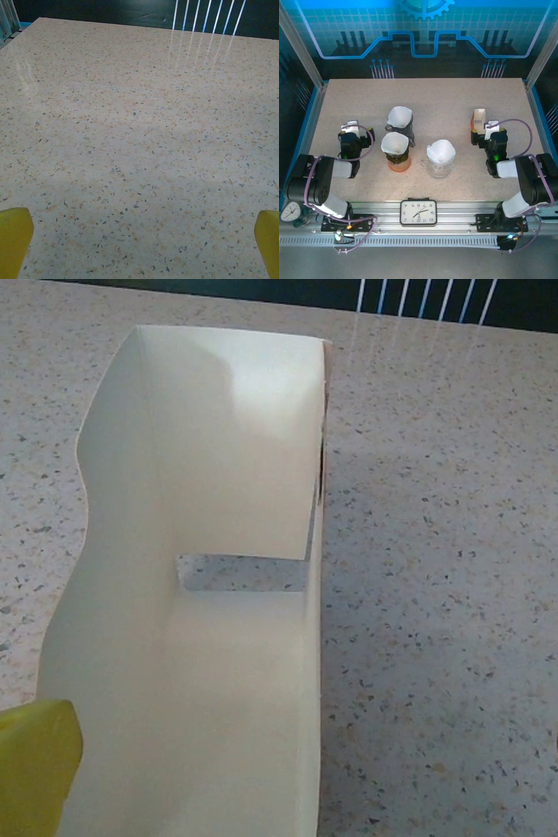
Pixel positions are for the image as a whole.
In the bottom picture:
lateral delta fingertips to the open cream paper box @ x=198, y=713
left: 4.1cm
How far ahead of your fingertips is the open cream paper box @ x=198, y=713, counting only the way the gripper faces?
5.6cm
